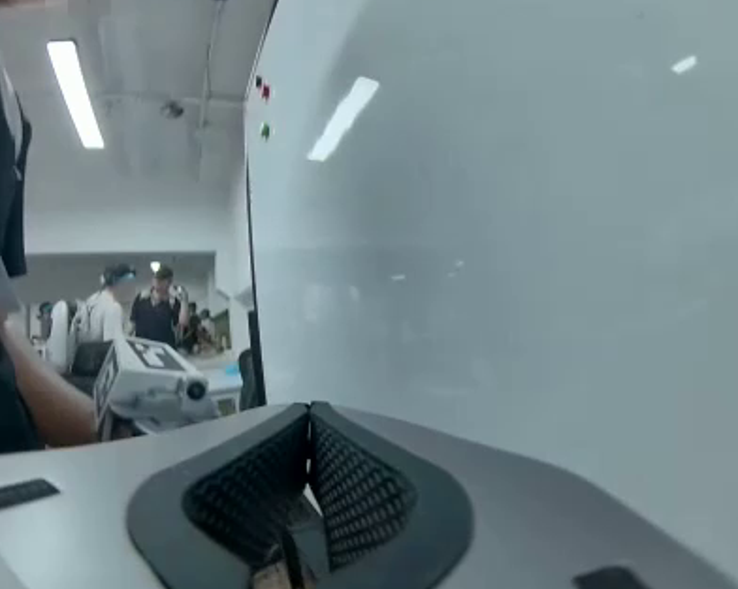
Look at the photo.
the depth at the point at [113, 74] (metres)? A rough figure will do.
1.30 m
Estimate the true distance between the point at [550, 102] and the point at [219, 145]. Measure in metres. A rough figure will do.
3.45 m
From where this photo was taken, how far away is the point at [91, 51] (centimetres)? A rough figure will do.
102 cm
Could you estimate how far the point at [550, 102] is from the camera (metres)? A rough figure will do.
0.10 m
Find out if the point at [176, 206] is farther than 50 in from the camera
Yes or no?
yes
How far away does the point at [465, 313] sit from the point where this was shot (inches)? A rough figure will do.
6 in
